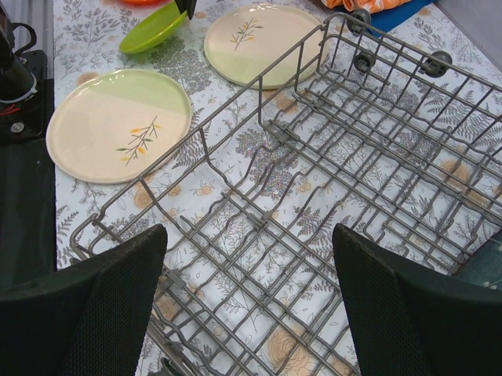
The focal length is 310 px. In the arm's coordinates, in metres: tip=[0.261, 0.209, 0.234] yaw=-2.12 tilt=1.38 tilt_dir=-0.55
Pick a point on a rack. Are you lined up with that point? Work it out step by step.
Rack: pixel (380, 145)
Going straight down, the gripper lands at: (252, 304)
Error right in the image ≈ 0.176 m
Error up in the image ≈ 0.204 m
Image right, in the arm's axes = (cos(yaw), sin(yaw)) = (cos(-2.12), sin(-2.12)) = (-0.522, -0.853)
Image up, in the arm's axes = (-sin(yaw), cos(yaw)) = (0.853, -0.522)
Move = error right · image right + error up · image up = 0.176 · (-0.522, -0.853) + 0.204 · (0.853, -0.522) = (0.082, -0.257) m
New position = tip + move = (0.261, 0.209) + (0.082, -0.257) = (0.343, -0.048) m
Distance to move = √(0.082² + (-0.257)²) = 0.270 m
Lined up (within 0.02 m)? 0.270 ≥ 0.02, so no
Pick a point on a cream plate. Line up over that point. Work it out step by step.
Cream plate: pixel (128, 115)
Going straight down, the gripper lands at: (252, 304)
Error right in the image ≈ -0.186 m
Error up in the image ≈ 0.267 m
Image right, in the arm's axes = (cos(yaw), sin(yaw)) = (cos(-2.12), sin(-2.12)) = (-0.522, -0.853)
Image up, in the arm's axes = (-sin(yaw), cos(yaw)) = (0.853, -0.522)
Move = error right · image right + error up · image up = -0.186 · (-0.522, -0.853) + 0.267 · (0.853, -0.522) = (0.325, 0.019) m
New position = tip + move = (0.261, 0.209) + (0.325, 0.019) = (0.586, 0.228) m
Distance to move = √(0.325² + 0.019²) = 0.326 m
Lined up already (within 0.02 m)? 0.326 ≥ 0.02, so no
